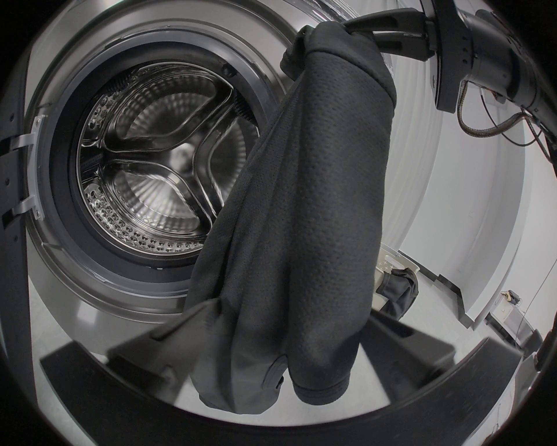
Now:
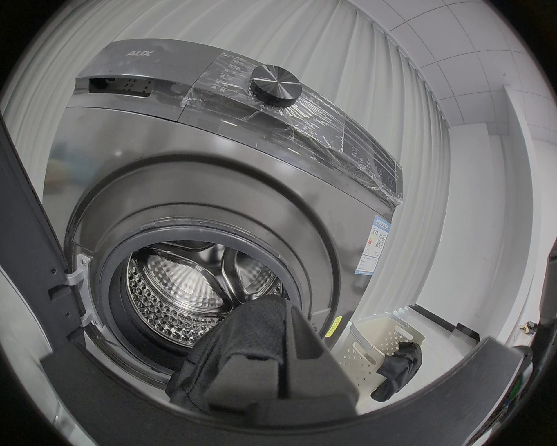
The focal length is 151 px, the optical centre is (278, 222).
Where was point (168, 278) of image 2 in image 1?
[137, 198]
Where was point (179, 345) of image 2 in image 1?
[139, 255]
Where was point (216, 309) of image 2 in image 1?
[192, 232]
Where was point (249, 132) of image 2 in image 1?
out of view
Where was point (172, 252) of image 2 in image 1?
[140, 165]
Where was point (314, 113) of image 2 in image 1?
out of view
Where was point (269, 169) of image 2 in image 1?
out of view
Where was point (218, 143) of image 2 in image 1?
out of view
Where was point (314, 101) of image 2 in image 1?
out of view
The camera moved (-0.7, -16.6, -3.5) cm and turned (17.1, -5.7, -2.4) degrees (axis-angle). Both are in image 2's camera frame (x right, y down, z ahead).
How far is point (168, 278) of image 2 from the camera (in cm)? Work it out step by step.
Match in image 1: (137, 198)
Lens distortion: too large to triangulate
Estimated depth ≈ 41.1 cm
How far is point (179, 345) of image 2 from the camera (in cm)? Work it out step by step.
Match in image 1: (139, 255)
Lens distortion: too large to triangulate
Estimated depth ≈ 23.9 cm
